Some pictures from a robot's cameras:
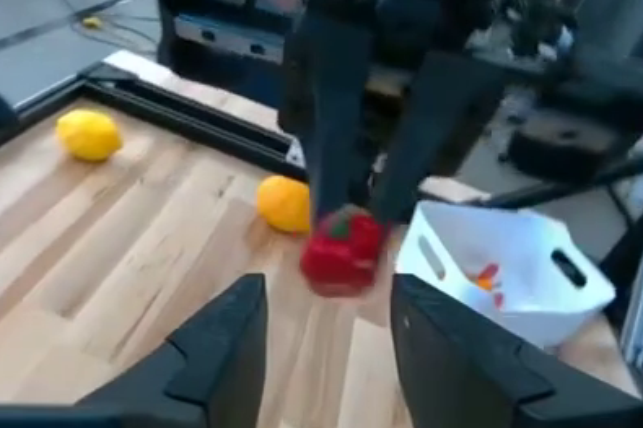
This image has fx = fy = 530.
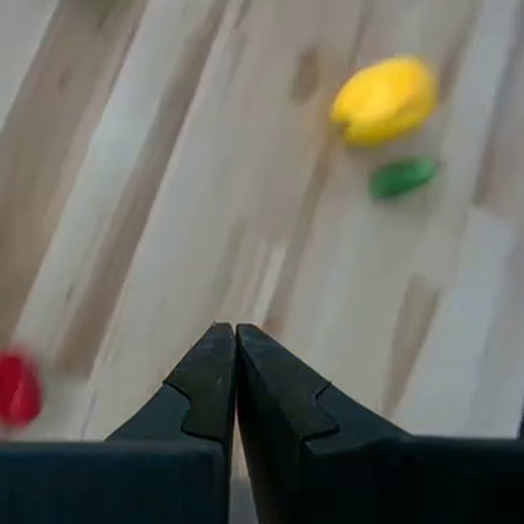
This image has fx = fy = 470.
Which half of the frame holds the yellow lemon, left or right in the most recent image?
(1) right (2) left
1
